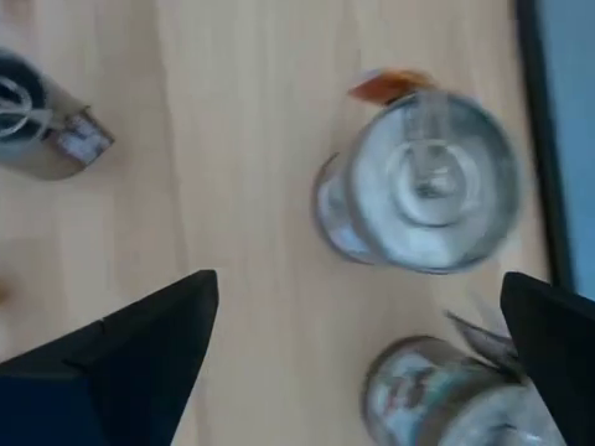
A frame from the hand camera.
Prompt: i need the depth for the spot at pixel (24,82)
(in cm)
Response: 27.6 cm

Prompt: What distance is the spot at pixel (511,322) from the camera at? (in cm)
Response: 9.9 cm

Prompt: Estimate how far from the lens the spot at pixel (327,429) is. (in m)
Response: 0.239 m

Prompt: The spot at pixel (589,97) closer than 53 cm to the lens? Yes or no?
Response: no

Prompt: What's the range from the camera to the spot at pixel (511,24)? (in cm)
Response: 42.3 cm

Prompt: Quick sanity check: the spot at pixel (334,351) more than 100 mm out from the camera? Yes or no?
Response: yes

